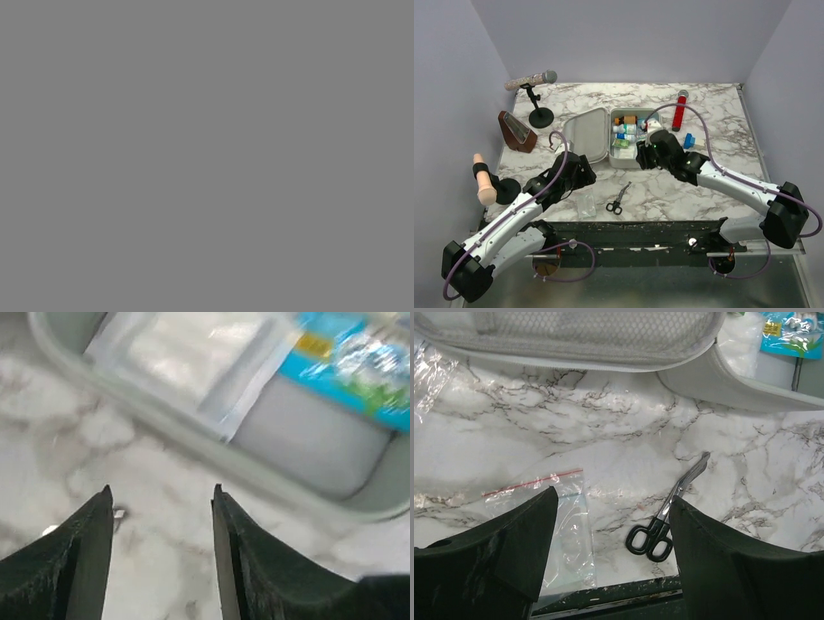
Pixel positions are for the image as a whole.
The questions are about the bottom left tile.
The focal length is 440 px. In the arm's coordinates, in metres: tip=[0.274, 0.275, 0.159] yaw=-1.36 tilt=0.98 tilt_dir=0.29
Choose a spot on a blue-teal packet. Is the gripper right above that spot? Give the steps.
Blue-teal packet: at (365, 359)
Where the gripper would land: (197, 498)
Offset right in the picture ≈ 0.102 m
Offset up in the picture ≈ 0.080 m
Picture right, in the arm's axes = (cos(yaw), sin(yaw)) = (cos(-1.36), sin(-1.36)) = (0.209, -0.978)
Picture up, in the arm's axes = (-sin(yaw), cos(yaw)) = (0.978, 0.209)
Move = offset right · picture right + offset up · picture up = 0.102 · (0.209, -0.978) + 0.080 · (0.978, 0.209) = (0.100, -0.083) m
New position = tip + move = (0.274, 0.275) + (0.100, -0.083) = (0.374, 0.192) m
Distance to move = √(0.100² + (-0.083)²) = 0.130 m
Lined up (within 0.02 m)? 0.130 ≥ 0.02, so no
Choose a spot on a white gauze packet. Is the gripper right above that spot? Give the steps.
White gauze packet: at (194, 342)
Where the gripper would land: (197, 498)
Offset right in the picture ≈ 0.002 m
Offset up in the picture ≈ 0.095 m
Picture right, in the arm's axes = (cos(yaw), sin(yaw)) = (cos(-1.36), sin(-1.36)) = (0.209, -0.978)
Picture up, in the arm's axes = (-sin(yaw), cos(yaw)) = (0.978, 0.209)
Move = offset right · picture right + offset up · picture up = 0.002 · (0.209, -0.978) + 0.095 · (0.978, 0.209) = (0.093, 0.018) m
New position = tip + move = (0.274, 0.275) + (0.093, 0.018) = (0.367, 0.293) m
Distance to move = √(0.093² + 0.018²) = 0.095 m
Lined up (within 0.02 m)? 0.095 ≥ 0.02, so no
